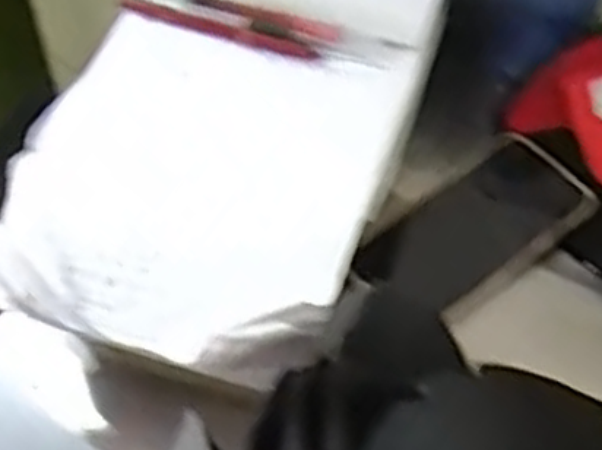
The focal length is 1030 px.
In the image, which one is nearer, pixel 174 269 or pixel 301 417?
pixel 301 417

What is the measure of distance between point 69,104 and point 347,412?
29.0 centimetres

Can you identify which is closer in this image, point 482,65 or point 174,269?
point 174,269

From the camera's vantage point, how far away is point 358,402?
1.371 feet

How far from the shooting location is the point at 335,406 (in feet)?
1.427

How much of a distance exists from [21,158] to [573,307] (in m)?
0.455

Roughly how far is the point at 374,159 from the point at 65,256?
18.2 cm

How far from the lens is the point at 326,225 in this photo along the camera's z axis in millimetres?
569

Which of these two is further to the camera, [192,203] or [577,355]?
[577,355]

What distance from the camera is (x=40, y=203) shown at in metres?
0.581

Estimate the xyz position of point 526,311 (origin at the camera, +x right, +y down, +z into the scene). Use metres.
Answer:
(0.163, 0.063, 0.761)

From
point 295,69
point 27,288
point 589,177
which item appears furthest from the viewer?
point 589,177

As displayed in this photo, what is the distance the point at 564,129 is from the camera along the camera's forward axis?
71.0 centimetres

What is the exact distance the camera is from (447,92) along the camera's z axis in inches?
29.96

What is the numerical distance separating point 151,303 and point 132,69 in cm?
16.0

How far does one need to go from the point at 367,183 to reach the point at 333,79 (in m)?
0.081

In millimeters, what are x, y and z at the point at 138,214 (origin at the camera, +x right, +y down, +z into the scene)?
(-91, -6, 577)

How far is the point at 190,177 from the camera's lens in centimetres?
58.9

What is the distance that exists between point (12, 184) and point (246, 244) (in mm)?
146

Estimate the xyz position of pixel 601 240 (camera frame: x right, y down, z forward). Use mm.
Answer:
(190, 10, 673)

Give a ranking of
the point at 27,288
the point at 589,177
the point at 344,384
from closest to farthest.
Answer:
the point at 344,384 → the point at 27,288 → the point at 589,177

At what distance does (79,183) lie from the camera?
58.8 centimetres

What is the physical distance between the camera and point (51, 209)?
58.0 centimetres
